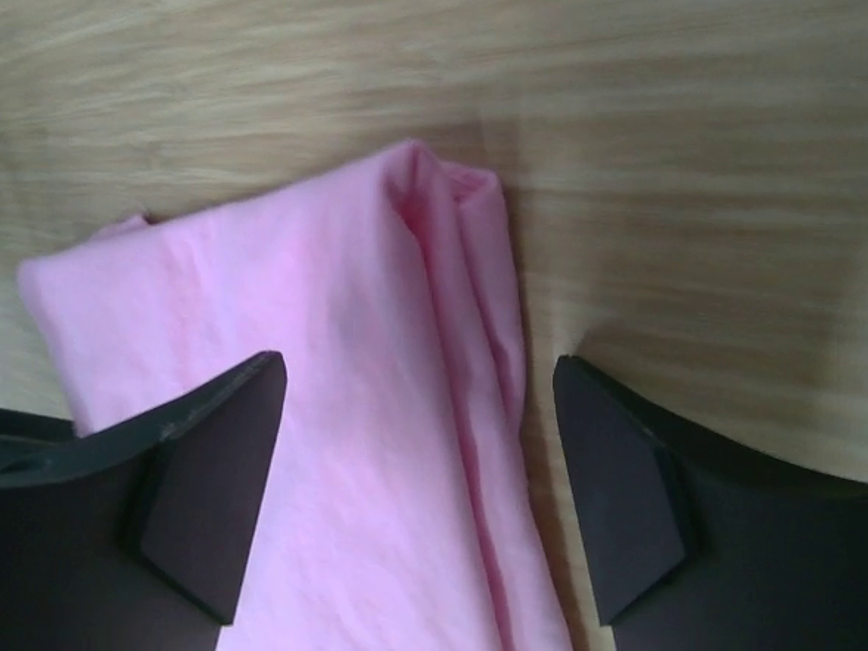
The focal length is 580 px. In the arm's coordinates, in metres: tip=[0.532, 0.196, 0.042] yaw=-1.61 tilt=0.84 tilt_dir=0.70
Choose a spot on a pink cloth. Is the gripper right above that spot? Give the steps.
Pink cloth: at (370, 271)
Where the gripper would land: (415, 366)
Error right in the image ≈ -0.011 m
Error up in the image ≈ 0.025 m
Image right, in the arm's axes = (cos(yaw), sin(yaw)) = (cos(-1.61), sin(-1.61)) = (-0.039, -0.999)
Image up, in the arm's axes = (-sin(yaw), cos(yaw)) = (0.999, -0.039)
Move = error right · image right + error up · image up = -0.011 · (-0.039, -0.999) + 0.025 · (0.999, -0.039) = (0.025, 0.010) m
Target = tip + move = (0.532, 0.196) + (0.025, 0.010) = (0.557, 0.206) m
Length of the move = √(0.025² + 0.010²) = 0.027 m
Lined up (within 0.02 m)? 0.027 ≥ 0.02, so no
